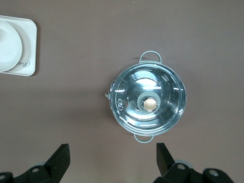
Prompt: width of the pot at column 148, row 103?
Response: Roughly 243 mm

